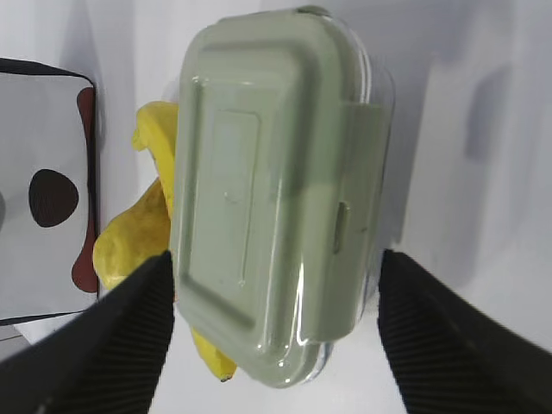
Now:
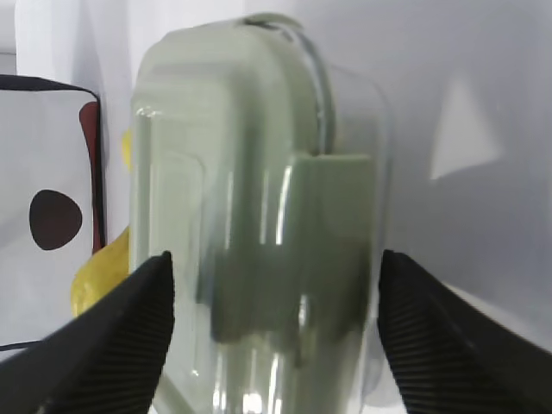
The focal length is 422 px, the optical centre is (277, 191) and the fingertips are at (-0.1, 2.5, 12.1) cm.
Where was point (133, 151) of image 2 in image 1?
[183, 114]
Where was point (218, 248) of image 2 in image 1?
[272, 178]
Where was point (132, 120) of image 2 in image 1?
[182, 89]
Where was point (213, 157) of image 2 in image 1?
[270, 112]
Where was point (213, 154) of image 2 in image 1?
[270, 110]
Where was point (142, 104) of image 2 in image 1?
[196, 74]
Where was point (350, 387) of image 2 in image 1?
[360, 286]
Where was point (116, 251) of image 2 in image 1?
[138, 212]
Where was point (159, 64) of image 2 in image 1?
[214, 43]
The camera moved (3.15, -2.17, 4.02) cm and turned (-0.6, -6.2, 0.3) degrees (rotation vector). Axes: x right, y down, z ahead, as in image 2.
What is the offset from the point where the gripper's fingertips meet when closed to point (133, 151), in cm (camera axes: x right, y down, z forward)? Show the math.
Same point in image 1: (183, 114)
Lens distortion: small
Without the rotation = (183, 114) rotated by (0.6, 6.2, -0.3) degrees = (229, 111)
Parallax in x = 229 - 133 = 96 px
Pixels from centre = 229 - 277 = -48 px
Depth = (focal length × move right - pixels from centre × move ahead) / parallax = (422 × 3.15 - (-48) × 4.02) / 96 = (1329.3 - (-192.96)) / 96 = 1522.26 / 96 = 15.9 cm
Right of the camera = (x - centre x) × depth / focal length = (133 - 277) × 15.9 / 422 = -5.4 cm
Down from the camera = (y - centre y) × depth / focal length = (151 - 191) × 15.9 / 422 = -1.5 cm
From the fingertips = (right, down, depth) - fingertips = (-5.4, -1.5, 15.9) - (-0.1, 2.5, 12.1) = (-5.3, -4.0, 3.8) cm
Between the fingers? no
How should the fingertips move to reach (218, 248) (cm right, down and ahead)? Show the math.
Same point in image 1: (272, 178)
Lens distortion: small
Without the rotation = (272, 178) rotated by (0.6, 6.2, -0.3) degrees = (318, 173)
Parallax in x = 318 - 218 = 100 px
Pixels from centre = 318 - 277 = 41 px
Depth = (focal length × move right - pixels from centre × move ahead) / parallax = (422 × 3.15 - 41 × 4.02) / 100 = (1329.3 - 164.82) / 100 = 1164.48 / 100 = 11.6 cm
Right of the camera = (x - centre x) × depth / focal length = (218 - 277) × 11.6 / 422 = -1.6 cm
Down from the camera = (y - centre y) × depth / focal length = (248 - 191) × 11.6 / 422 = 1.6 cm
From the fingertips = (right, down, depth) - fingertips = (-1.6, 1.6, 11.6) - (-0.1, 2.5, 12.1) = (-1.5, -0.9, -0.5) cm
Between the fingers? maybe
